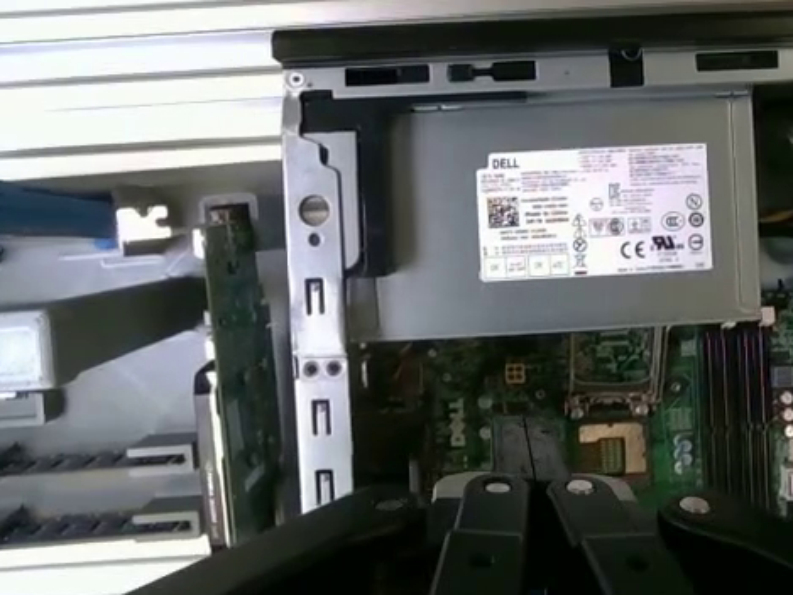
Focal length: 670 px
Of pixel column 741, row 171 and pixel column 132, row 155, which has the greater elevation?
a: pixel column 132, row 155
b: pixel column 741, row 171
b
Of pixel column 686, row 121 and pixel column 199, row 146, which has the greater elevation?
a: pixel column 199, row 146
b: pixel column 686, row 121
b
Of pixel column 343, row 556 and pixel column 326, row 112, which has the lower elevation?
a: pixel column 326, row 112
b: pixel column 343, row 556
a
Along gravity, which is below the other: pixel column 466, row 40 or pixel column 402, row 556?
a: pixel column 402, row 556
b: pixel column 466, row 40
b
